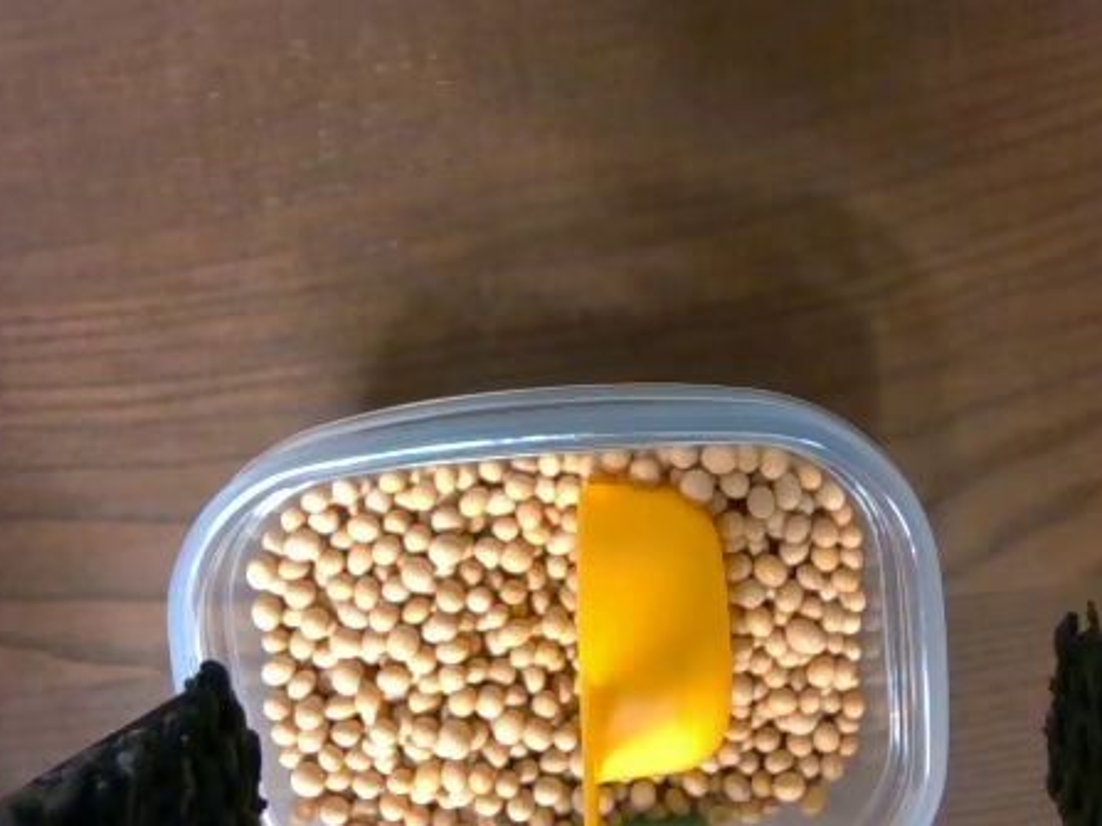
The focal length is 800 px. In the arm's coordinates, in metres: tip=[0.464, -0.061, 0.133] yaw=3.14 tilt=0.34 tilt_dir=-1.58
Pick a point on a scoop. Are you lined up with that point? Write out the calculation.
Scoop: pixel (652, 578)
Spot straight below the gripper: (627, 580)
Error right in the image: about 0.005 m
Error up in the image: about 0.000 m
Image right, in the arm's axes = (cos(yaw), sin(yaw)) = (cos(3.14), sin(3.14)) = (-1.000, 0.002)
Image up, in the arm's axes = (-sin(yaw), cos(yaw)) = (-0.002, -1.000)
Move = error right * image right + error up * image up = 0.005 * (-1.000, 0.002) + 0.000 * (-0.002, -1.000) = (-0.005, 0.000) m
New position = tip + move = (0.464, -0.061) + (-0.005, 0.000) = (0.459, -0.061) m
Length of the move = sqrt((-0.005)^2 + 0.000^2) = 0.005 m
Lined up (within 0.02 m)? 0.005 < 0.02, so yes
